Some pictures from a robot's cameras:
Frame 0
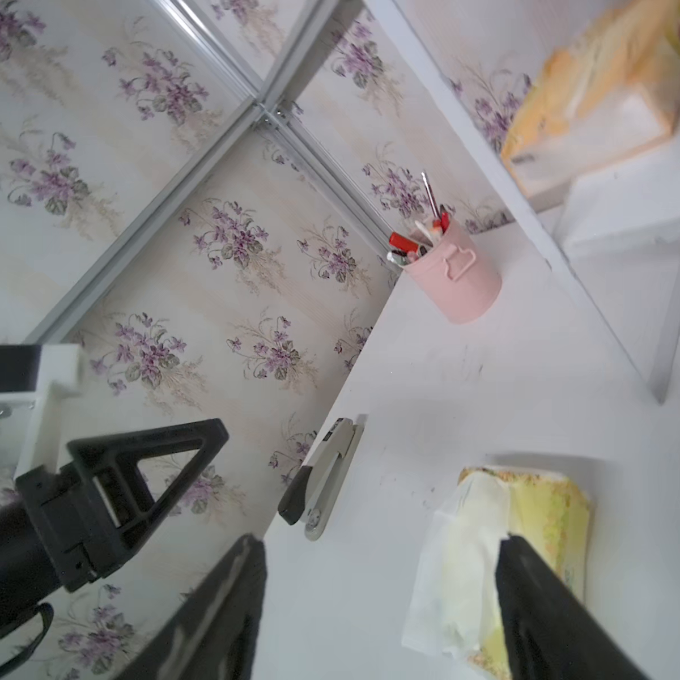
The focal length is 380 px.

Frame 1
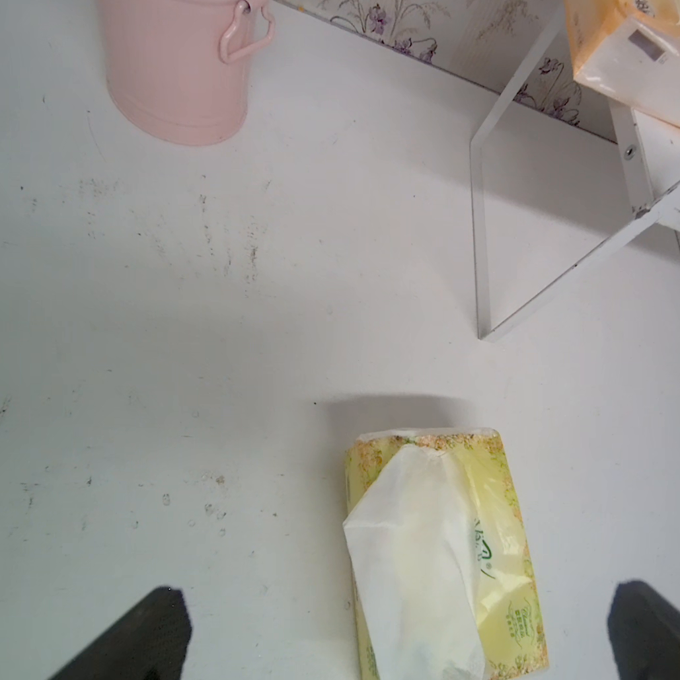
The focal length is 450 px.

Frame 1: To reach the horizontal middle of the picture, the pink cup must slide right.
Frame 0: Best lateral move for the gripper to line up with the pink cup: right.
